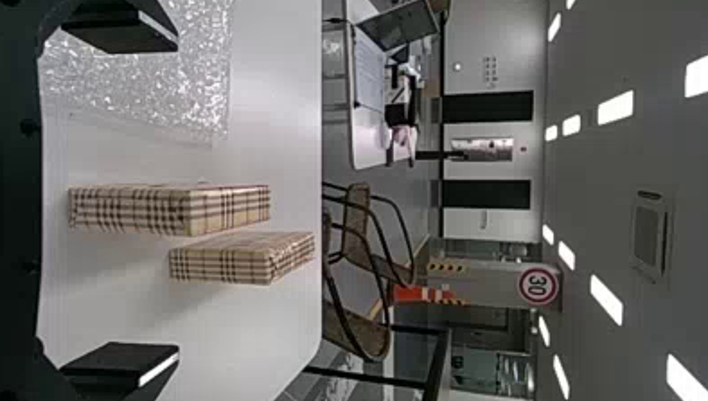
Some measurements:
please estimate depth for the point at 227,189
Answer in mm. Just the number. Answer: 287
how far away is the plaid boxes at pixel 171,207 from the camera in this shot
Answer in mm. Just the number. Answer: 253
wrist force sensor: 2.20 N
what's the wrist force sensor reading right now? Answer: it's reading 2.20 N.
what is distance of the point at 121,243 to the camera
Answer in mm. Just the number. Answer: 323
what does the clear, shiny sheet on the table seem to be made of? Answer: clear plastic
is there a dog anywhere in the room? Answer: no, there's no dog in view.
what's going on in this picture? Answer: a sideways view from a gripper shows two plaid-wrapped boxes and a sheet of bubble wrap on a white table, with chairs and an office-like room behind.
